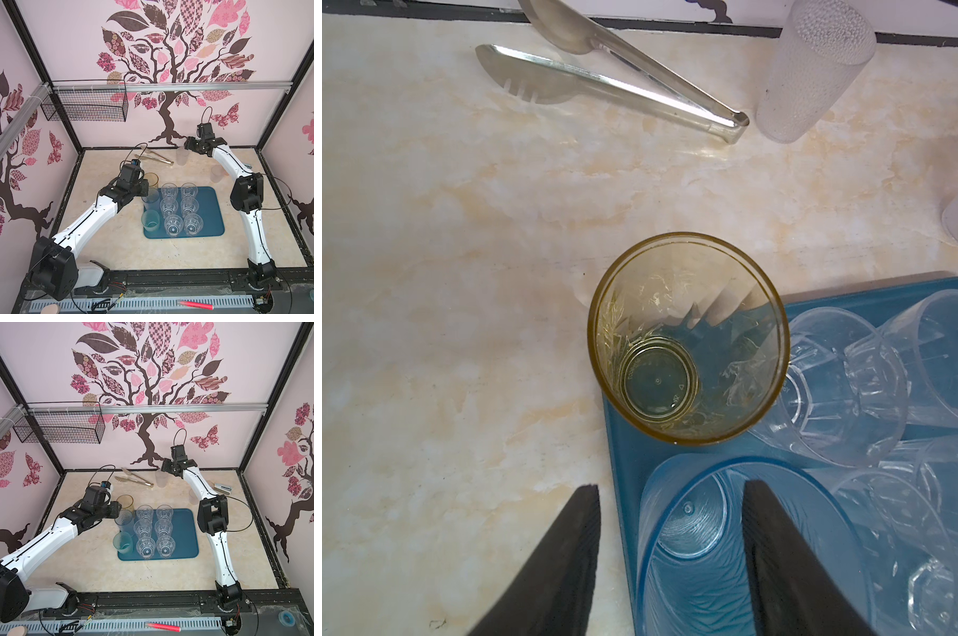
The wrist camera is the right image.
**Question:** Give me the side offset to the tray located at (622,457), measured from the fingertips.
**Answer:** left by 3.1 cm

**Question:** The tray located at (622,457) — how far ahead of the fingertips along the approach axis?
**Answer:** 11.6 cm

